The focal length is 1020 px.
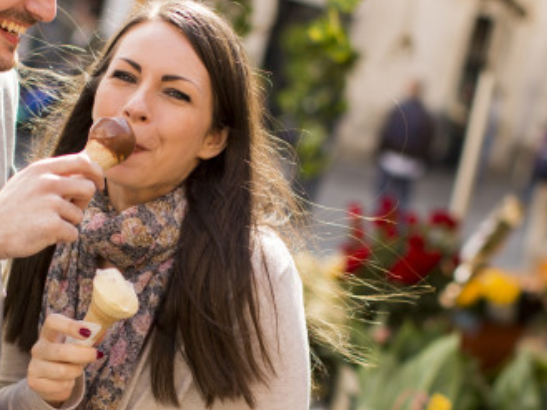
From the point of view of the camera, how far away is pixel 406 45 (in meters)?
7.02

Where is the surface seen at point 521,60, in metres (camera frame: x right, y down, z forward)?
(6.45, -3.77, 26.70)

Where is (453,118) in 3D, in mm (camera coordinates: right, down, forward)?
(4374, -2109, 24943)

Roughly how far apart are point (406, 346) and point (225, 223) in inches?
119

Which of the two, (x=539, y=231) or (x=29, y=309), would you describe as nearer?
(x=29, y=309)

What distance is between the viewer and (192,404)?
1889 millimetres

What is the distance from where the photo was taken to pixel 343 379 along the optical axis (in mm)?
4411

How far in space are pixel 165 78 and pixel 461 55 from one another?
77.6 ft

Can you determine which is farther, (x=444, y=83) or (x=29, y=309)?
(x=444, y=83)

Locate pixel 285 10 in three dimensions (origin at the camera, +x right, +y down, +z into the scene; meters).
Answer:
(0.25, -4.30, 22.50)

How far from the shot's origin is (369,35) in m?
23.4

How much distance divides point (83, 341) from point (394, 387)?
2.81 m

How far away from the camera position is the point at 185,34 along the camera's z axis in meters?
1.91

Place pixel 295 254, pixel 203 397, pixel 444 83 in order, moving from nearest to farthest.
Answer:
1. pixel 203 397
2. pixel 295 254
3. pixel 444 83

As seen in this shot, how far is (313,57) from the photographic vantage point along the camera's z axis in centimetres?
614

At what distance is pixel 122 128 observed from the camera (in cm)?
173

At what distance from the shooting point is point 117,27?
2.13 metres

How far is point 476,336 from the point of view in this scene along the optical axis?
6.11 metres

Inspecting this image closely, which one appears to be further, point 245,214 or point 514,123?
point 514,123

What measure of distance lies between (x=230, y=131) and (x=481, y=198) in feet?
61.3

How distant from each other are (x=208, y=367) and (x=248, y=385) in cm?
8

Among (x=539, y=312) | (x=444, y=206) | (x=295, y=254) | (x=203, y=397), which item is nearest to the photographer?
(x=203, y=397)

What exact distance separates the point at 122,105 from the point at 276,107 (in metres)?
6.93
